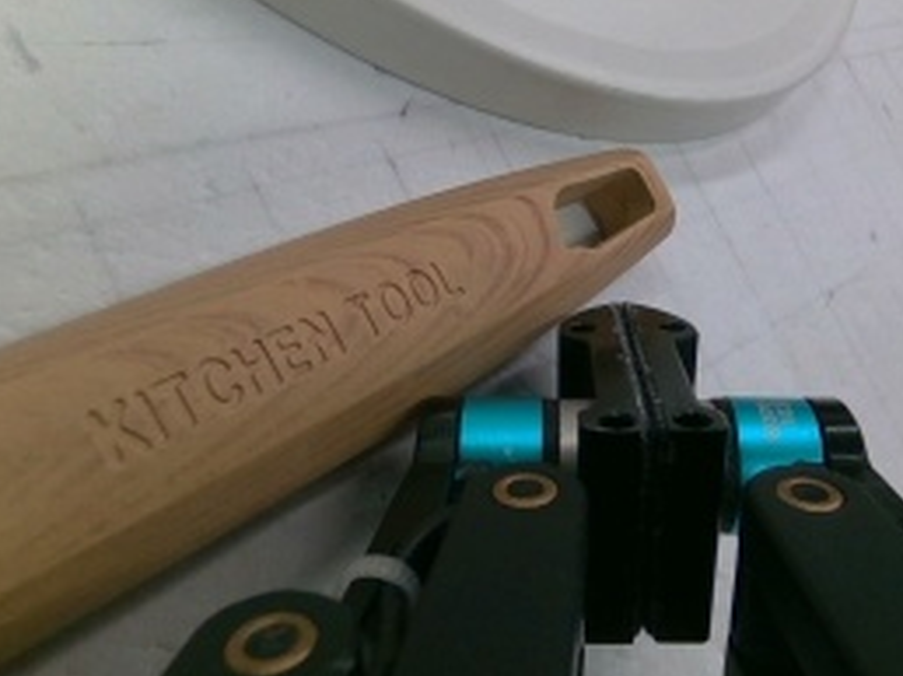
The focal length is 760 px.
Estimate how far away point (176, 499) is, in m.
0.069
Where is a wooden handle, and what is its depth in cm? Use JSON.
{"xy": [33, 474], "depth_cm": 6.2}
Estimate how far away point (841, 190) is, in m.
0.170
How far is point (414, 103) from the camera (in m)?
0.113
